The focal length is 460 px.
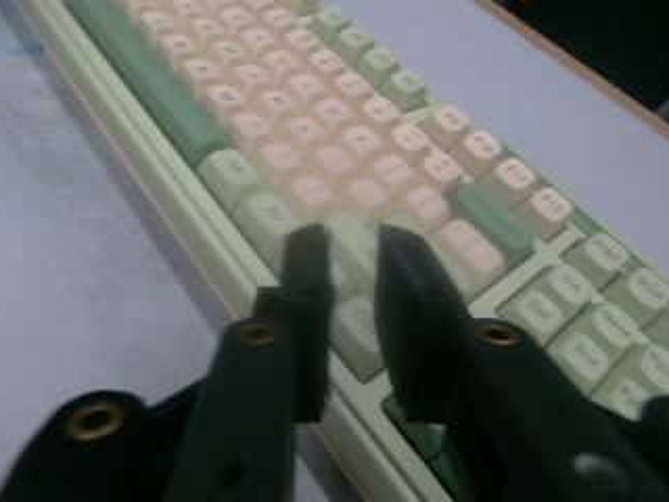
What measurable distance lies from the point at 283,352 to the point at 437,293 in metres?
0.03

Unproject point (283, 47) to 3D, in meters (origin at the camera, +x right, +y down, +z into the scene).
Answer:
(-0.025, -0.098, 0.217)

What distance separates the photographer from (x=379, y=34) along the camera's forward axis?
0.33m

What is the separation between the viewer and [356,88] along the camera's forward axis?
203 mm

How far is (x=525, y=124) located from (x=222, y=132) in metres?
0.22

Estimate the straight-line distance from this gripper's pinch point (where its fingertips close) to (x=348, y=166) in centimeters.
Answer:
7.3

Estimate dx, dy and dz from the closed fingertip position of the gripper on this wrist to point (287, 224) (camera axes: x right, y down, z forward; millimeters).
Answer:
(-19, -15, 36)

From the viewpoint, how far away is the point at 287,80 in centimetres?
20.3

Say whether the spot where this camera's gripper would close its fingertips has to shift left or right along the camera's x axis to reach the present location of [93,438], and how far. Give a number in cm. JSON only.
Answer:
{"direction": "left", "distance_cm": 3.4}

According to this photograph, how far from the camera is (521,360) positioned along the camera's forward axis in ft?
0.22

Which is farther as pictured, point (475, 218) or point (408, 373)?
point (475, 218)

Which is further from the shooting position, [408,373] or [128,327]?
[128,327]

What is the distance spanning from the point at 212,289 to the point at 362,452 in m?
0.07

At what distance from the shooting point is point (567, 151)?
304mm

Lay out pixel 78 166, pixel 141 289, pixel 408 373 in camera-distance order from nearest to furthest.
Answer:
pixel 408 373
pixel 141 289
pixel 78 166

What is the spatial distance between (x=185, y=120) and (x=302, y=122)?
0.05 metres

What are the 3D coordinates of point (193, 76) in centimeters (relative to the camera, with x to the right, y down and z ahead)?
(-5.7, -7.1, 18.1)

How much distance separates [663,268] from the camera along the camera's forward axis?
0.26 meters

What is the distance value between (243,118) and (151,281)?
71 millimetres

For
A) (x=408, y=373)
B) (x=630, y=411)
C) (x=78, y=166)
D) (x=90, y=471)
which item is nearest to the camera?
(x=90, y=471)

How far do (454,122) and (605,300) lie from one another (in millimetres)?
94

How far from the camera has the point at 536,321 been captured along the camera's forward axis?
0.15 meters

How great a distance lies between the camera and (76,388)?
0.410 feet

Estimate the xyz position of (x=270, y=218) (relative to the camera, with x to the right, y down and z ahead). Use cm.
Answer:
(-2.1, -1.1, 14.8)

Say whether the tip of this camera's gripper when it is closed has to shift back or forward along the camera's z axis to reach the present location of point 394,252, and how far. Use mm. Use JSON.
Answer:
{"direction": "back", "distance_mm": 18}

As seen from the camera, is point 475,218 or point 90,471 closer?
point 90,471

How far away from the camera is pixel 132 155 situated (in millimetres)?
169
